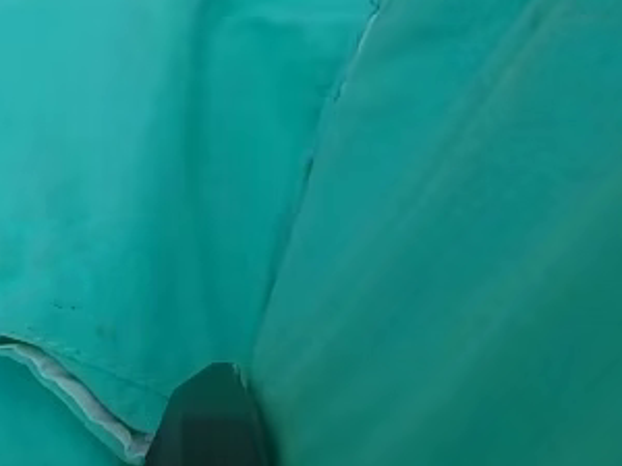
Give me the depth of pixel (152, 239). 11.0 cm
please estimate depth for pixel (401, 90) 11.5 cm
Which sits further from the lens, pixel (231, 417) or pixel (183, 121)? Pixel (183, 121)
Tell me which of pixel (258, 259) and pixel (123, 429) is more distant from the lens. Pixel (258, 259)
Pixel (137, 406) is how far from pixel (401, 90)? 5.5 cm
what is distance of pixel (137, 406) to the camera 9.5 cm
